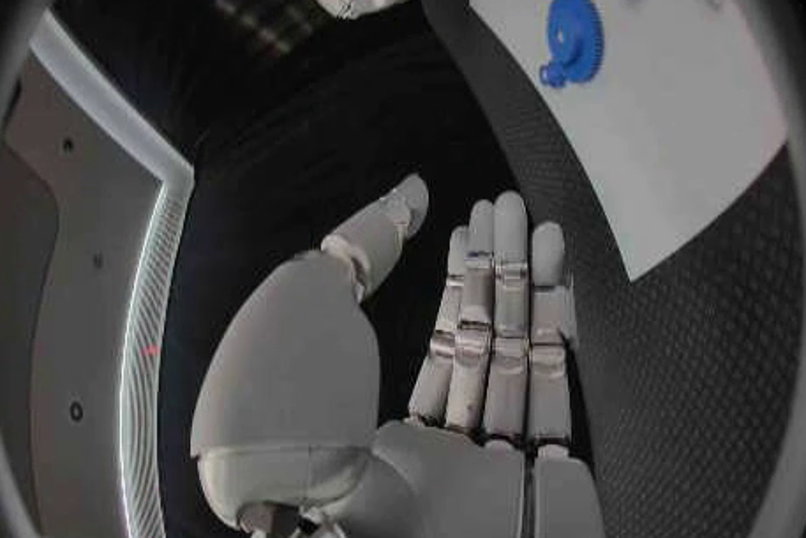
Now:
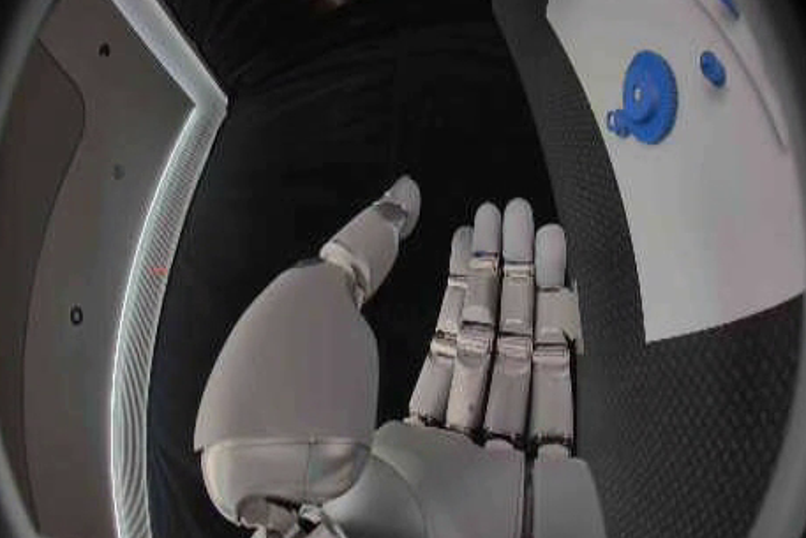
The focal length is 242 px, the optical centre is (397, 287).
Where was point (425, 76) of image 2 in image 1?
[378, 99]
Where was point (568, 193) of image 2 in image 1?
[525, 164]
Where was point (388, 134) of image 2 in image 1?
[351, 165]
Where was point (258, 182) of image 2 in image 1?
[234, 242]
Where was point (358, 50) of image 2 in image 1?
[311, 91]
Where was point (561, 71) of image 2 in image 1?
[495, 51]
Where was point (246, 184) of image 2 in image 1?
[222, 247]
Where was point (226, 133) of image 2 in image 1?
[197, 202]
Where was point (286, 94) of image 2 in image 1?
[249, 150]
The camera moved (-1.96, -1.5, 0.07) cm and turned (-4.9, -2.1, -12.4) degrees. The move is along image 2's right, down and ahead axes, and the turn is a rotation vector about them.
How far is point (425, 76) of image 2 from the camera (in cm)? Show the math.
In image 1: (378, 99)
Lens distortion: too large to triangulate
Depth by eye: about 83.8 cm
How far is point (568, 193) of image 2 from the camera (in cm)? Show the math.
In image 1: (525, 164)
Lens distortion: too large to triangulate
Depth by eye: about 27.2 cm
